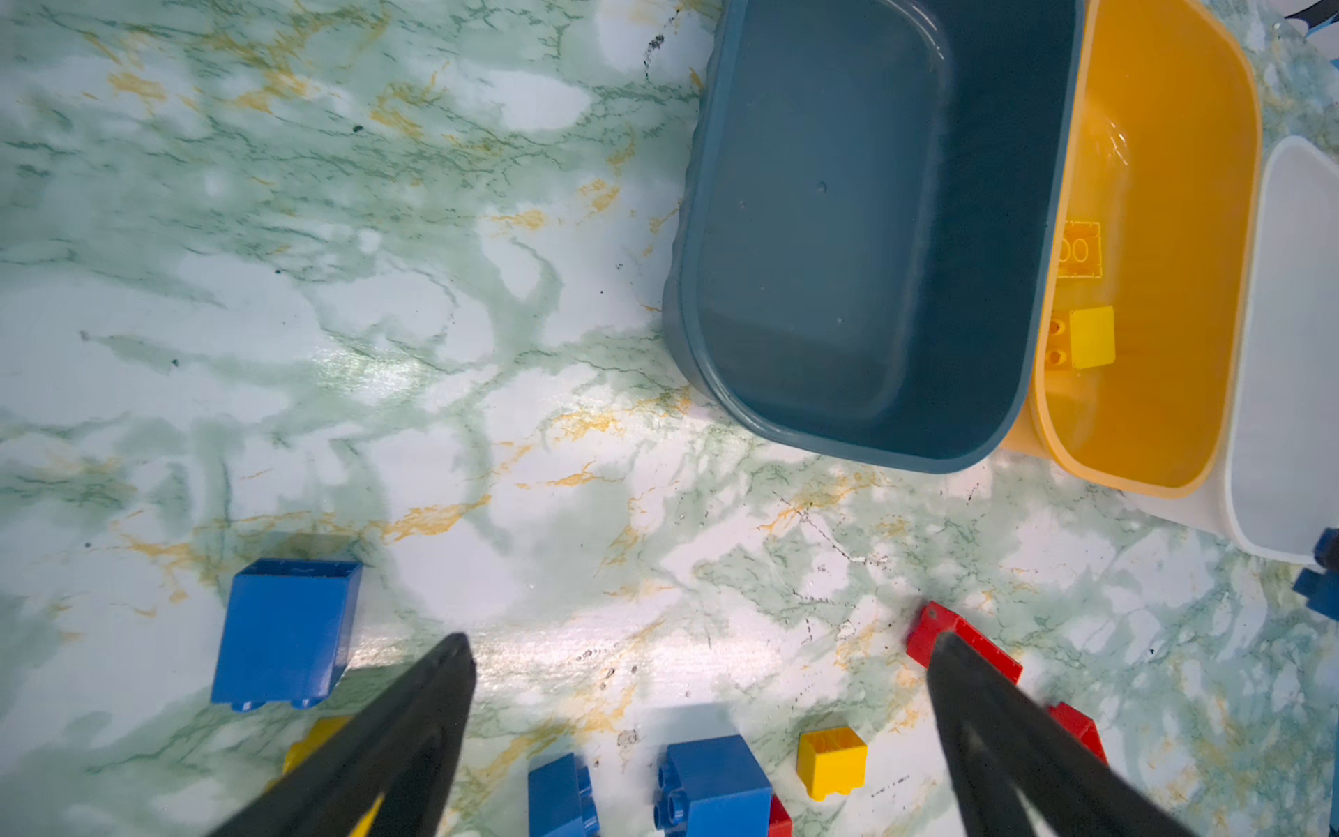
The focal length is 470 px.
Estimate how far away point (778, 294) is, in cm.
23.2
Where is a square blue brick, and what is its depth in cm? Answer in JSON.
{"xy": [565, 809], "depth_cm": 17.9}
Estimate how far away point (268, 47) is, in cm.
16.2
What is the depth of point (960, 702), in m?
0.083
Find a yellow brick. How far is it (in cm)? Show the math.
Pixel: (830, 765)
Opposite edges: (797, 770), (866, 757)
Size in pixels = sqrt((866 - 797)^2 + (770 - 757)^2) = 70 px
True size: about 3.6 cm
Distance from the camera = focal length * true size / size in pixels = 470 * 3.6 / 70 = 24.2 cm
